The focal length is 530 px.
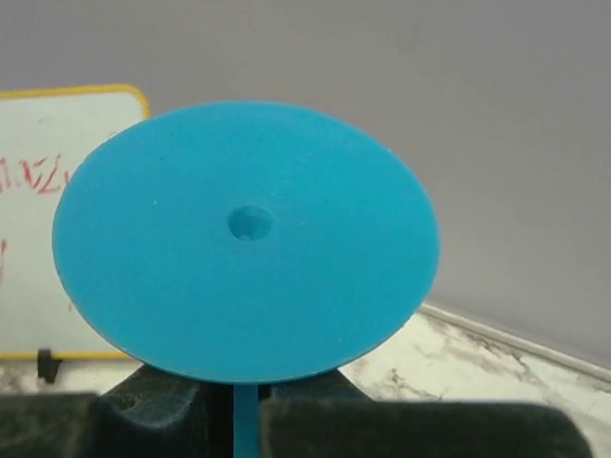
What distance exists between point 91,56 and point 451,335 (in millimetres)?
513

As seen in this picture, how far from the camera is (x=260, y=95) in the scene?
0.527 metres

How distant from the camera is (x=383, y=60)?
1.439 feet

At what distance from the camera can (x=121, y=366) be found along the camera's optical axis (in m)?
0.572

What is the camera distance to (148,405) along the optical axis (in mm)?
69

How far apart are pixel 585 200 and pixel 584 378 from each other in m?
0.213

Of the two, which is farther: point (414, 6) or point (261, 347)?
point (414, 6)

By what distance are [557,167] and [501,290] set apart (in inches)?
6.65

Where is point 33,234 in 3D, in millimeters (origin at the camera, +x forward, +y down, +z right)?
(531, 6, -281)

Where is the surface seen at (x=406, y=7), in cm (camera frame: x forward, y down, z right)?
(39.9, -16.4, 7.5)

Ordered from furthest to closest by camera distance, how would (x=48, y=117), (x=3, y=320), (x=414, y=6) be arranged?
(x=3, y=320), (x=48, y=117), (x=414, y=6)

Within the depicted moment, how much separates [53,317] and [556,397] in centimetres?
52.1

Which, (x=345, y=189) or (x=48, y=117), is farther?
(x=48, y=117)

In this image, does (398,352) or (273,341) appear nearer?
(273,341)

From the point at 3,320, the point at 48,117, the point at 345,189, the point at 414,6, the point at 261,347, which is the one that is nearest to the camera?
the point at 261,347

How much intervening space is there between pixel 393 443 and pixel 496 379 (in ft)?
1.885

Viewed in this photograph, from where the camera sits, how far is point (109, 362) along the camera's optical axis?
1.888 ft

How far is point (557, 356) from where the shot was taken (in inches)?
22.51

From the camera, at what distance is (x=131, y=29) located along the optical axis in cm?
53.9

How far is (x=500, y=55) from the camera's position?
39.3cm

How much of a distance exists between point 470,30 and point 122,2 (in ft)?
1.105

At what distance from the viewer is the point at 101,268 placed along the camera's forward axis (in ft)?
0.290

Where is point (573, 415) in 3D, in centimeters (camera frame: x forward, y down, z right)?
(52.8, 18.1, 26.0)
